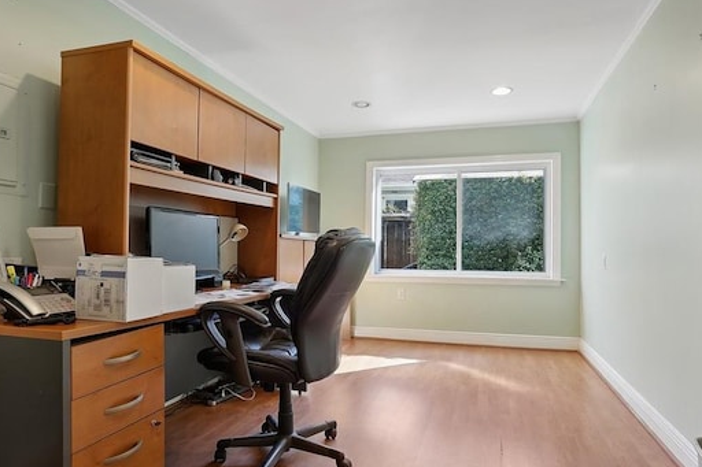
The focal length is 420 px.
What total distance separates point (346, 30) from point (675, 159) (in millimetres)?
1945

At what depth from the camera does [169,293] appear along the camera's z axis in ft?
5.71

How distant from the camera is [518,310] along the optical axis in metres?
4.33

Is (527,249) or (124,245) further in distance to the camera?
(527,249)

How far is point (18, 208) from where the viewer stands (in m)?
1.85

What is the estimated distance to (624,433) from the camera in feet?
7.38

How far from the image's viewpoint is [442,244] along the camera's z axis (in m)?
4.78

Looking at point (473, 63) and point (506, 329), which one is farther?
point (506, 329)

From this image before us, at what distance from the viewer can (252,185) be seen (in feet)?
10.3

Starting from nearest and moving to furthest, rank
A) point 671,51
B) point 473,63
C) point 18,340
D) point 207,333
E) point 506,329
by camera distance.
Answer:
point 18,340
point 207,333
point 671,51
point 473,63
point 506,329

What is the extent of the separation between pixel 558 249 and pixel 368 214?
2.08 metres

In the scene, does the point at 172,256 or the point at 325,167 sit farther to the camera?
the point at 325,167

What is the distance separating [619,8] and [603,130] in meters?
1.17

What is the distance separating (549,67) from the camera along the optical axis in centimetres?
312

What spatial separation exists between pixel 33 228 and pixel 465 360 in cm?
334

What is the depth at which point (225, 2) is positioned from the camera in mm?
2355

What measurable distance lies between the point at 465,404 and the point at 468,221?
2.45 m

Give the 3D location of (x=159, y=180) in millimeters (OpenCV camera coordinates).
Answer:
(-953, -263, 2112)

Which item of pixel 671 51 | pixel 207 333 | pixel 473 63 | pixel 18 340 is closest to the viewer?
pixel 18 340

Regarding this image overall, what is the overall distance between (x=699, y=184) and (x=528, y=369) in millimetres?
2198

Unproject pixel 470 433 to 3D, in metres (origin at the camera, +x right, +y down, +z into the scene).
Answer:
(0.67, 1.12, 2.26)

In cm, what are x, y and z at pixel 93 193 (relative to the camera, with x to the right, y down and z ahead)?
(-115, -17, 190)

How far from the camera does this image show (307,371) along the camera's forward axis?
70.7 inches
